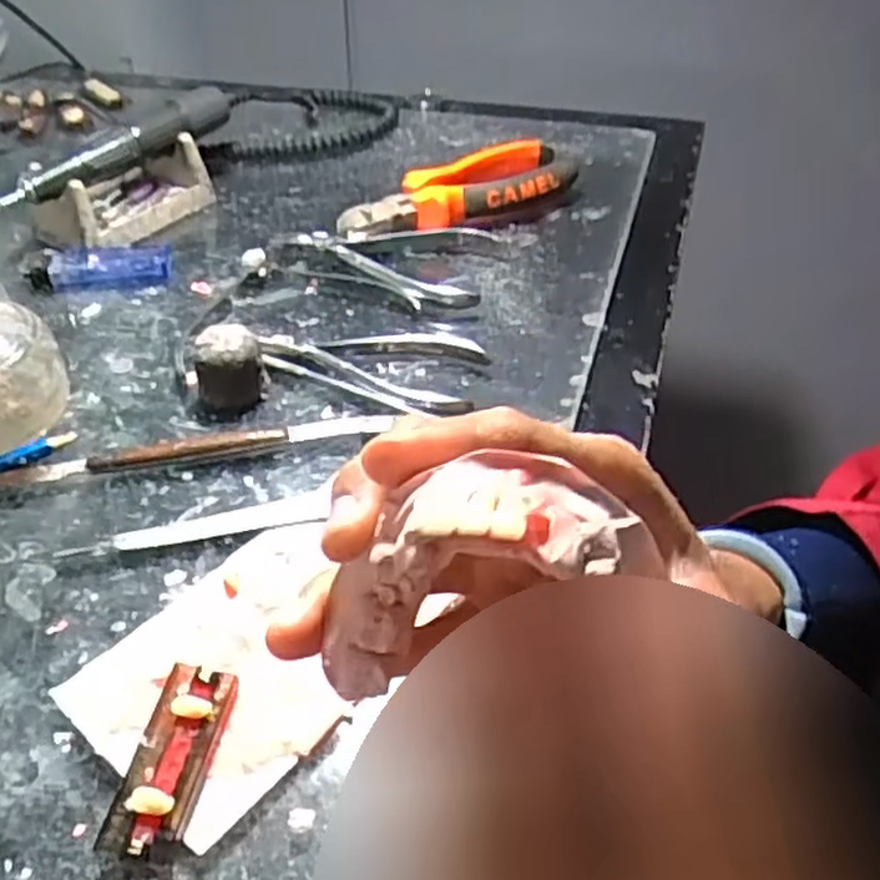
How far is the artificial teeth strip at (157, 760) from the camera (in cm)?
25.9
